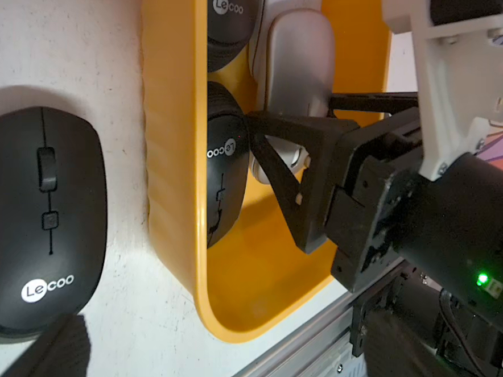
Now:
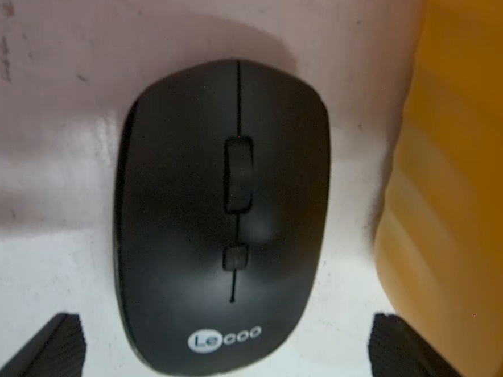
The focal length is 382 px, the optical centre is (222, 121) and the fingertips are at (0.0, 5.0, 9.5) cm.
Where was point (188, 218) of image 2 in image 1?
[16, 200]
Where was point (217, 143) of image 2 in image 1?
[32, 151]
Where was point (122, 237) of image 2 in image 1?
out of view
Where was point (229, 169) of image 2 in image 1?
[41, 165]
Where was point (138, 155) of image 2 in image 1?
out of view
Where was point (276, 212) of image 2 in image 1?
[73, 192]
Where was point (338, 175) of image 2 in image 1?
[114, 184]
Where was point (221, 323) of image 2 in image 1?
[45, 273]
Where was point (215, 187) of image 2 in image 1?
[33, 176]
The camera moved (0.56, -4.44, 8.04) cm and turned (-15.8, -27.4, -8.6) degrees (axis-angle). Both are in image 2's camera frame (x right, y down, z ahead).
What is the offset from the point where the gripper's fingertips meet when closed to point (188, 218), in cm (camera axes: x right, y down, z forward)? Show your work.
Same point in image 1: (16, 200)
Lens distortion: small
Corrected for the turn = (16, 200) rotated by (15.8, 27.4, 8.6) degrees = (216, 74)
Disparity in y = 74 − 218 = -144 px
Pixels from centre = 74 − 121 = -47 px
Depth = (focal length × move down − pixels from centre × move ahead) ÷ disparity = (382 × (-4.44) − (-47) × 8.04) ÷ (-144) = (-1696.08 − (-377.88)) ÷ (-144) = -1318.2 ÷ (-144) = 9.2 cm
Right of the camera = (x − centre x) × depth ÷ focal length = (188 − 222) × 9.2 ÷ 382 = -0.8 cm
Down from the camera = (y − centre y) × depth ÷ focal length = (218 − 121) × 9.2 ÷ 382 = 2.3 cm
From the fingertips = (right, down, depth) − fingertips = (-0.8, 2.3, 9.2) − (0.0, 5.0, 9.5) = (-0.8, -2.7, -0.3) cm
Would the fingertips close on that exact spot? no
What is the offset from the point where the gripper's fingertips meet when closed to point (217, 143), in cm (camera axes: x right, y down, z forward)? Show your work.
Same point in image 1: (32, 151)
Lens distortion: small
Corrected for the turn = (32, 151) rotated by (15.8, 27.4, 8.6) degrees = (233, 32)
Disparity in y = 32 − 143 = -111 px
Pixels from centre = 32 − 121 = -89 px
Depth = (focal length × move down − pixels from centre × move ahead) ÷ disparity = (382 × (-4.44) − (-89) × 8.04) ÷ (-111) = (-1696.08 − (-715.56)) ÷ (-111) = -980.52 ÷ (-111) = 8.8 cm
Right of the camera = (x − centre x) × depth ÷ focal length = (217 − 222) × 8.8 ÷ 382 = -0.1 cm
Down from the camera = (y − centre y) × depth ÷ focal length = (143 − 121) × 8.8 ÷ 382 = 0.5 cm
From the fingertips = (right, down, depth) − fingertips = (-0.1, 0.5, 8.8) − (0.0, 5.0, 9.5) = (-0.1, -4.5, -0.7) cm
Would the fingertips close on that exact spot? no
